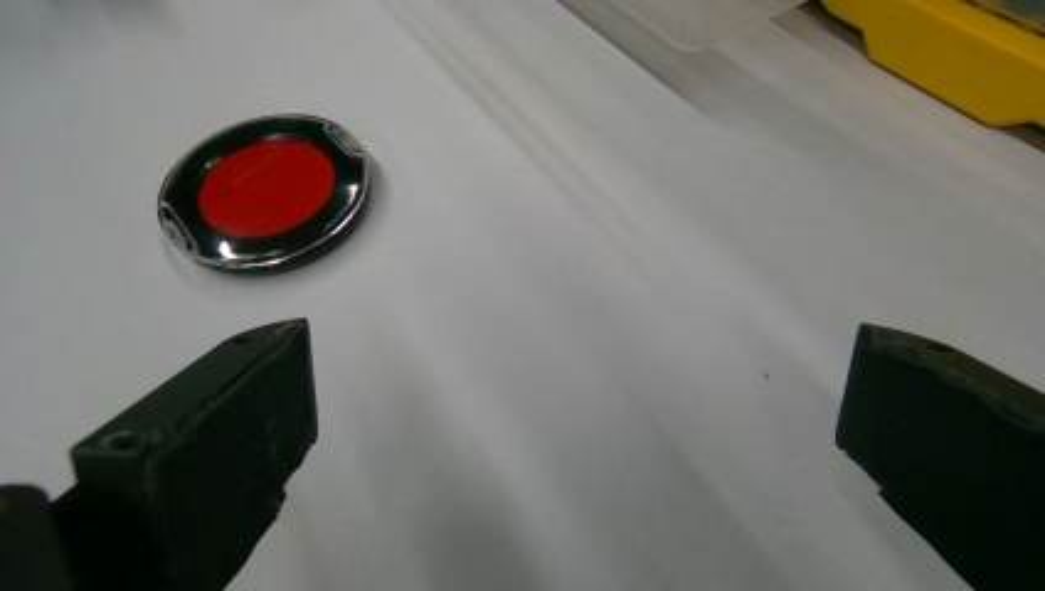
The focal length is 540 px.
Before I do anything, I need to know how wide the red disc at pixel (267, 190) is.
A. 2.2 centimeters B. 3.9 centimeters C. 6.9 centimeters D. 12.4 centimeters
B
